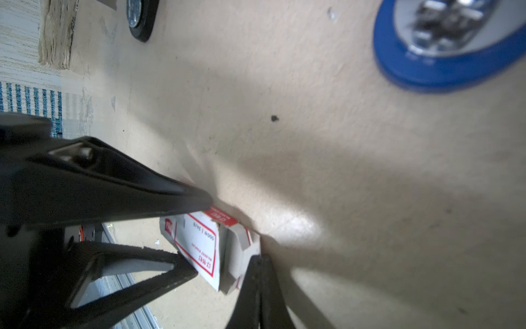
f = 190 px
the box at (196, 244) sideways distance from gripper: left by 1.5 inches
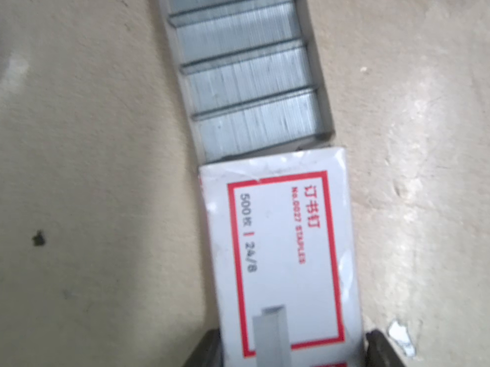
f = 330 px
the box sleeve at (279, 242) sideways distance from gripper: left by 0.1 inches
